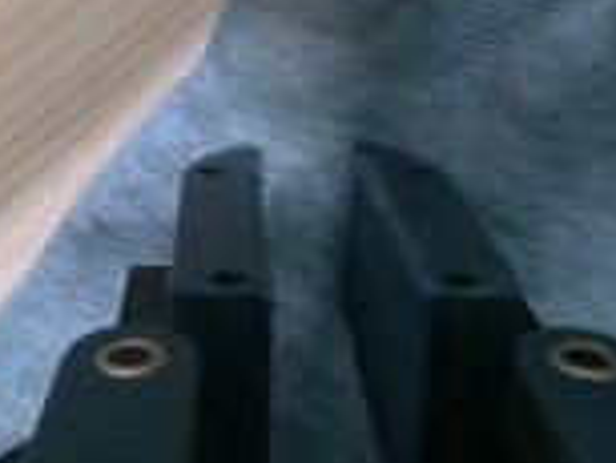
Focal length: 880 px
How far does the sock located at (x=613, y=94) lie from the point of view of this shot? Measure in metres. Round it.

roughly 0.10 meters

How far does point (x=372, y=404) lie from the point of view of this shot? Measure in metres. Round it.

roughly 0.09 meters

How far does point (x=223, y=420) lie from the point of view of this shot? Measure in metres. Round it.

roughly 0.07 meters

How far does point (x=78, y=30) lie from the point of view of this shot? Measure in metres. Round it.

roughly 0.14 meters

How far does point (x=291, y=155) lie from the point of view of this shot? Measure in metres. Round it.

roughly 0.11 meters

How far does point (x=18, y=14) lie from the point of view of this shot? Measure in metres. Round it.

roughly 0.15 meters

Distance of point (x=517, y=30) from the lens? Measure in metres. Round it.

roughly 0.11 meters

